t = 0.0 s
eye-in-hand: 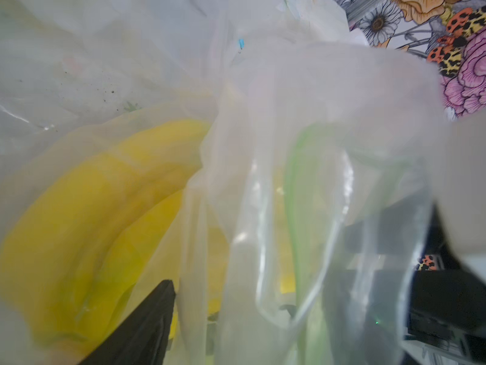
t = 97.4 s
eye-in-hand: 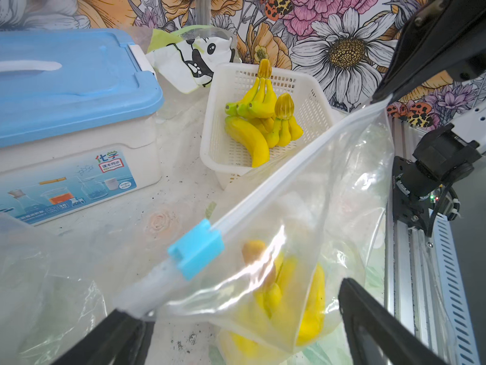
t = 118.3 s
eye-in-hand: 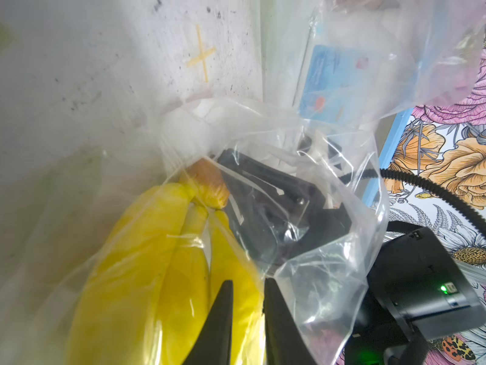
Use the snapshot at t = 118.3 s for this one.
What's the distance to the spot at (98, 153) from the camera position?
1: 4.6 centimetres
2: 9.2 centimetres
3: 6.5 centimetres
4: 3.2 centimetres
2
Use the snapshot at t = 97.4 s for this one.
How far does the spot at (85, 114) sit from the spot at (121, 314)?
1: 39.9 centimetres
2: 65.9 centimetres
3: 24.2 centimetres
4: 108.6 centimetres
3
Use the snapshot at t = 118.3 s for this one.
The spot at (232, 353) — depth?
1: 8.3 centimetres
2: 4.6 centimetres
1
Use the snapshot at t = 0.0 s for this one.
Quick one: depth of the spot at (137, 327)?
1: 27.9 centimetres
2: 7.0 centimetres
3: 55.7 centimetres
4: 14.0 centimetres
2
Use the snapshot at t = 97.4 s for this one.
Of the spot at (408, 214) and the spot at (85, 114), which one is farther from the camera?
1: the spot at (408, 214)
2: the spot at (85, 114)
1
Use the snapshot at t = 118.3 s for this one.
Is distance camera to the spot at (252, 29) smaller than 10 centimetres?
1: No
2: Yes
1
